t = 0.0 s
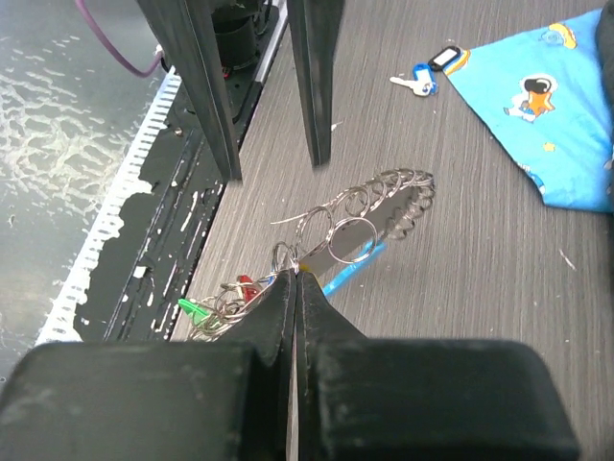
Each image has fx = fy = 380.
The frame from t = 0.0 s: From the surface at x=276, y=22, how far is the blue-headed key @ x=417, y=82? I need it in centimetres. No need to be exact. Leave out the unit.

21

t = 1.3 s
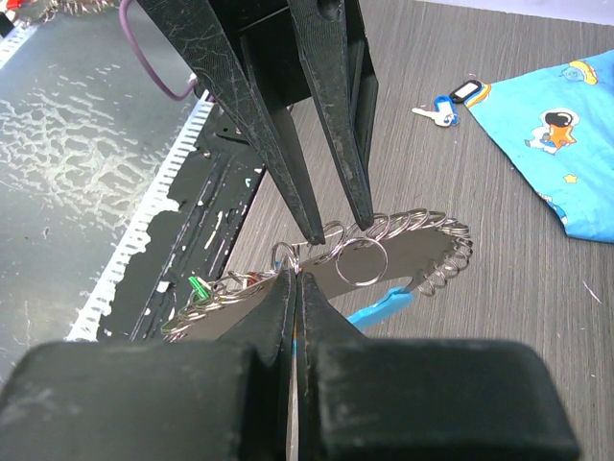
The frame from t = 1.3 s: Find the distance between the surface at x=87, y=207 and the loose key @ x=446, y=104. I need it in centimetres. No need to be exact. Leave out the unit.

48

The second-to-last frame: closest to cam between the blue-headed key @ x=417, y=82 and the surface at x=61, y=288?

surface at x=61, y=288

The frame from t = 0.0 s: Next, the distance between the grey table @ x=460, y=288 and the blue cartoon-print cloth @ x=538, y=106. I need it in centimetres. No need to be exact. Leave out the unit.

25

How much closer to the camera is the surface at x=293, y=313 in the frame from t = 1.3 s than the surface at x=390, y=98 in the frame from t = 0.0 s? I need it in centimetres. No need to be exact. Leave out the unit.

37

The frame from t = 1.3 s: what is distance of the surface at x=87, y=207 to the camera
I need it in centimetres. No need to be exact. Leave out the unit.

46

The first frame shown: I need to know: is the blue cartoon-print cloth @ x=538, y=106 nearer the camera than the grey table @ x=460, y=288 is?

no

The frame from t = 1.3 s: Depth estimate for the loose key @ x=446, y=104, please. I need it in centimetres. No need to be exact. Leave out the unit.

49

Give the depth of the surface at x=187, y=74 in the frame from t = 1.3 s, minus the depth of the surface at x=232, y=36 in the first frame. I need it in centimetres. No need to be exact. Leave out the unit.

11

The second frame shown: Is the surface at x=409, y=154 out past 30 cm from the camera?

yes

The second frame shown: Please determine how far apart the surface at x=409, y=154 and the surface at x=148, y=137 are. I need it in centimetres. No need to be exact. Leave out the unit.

34

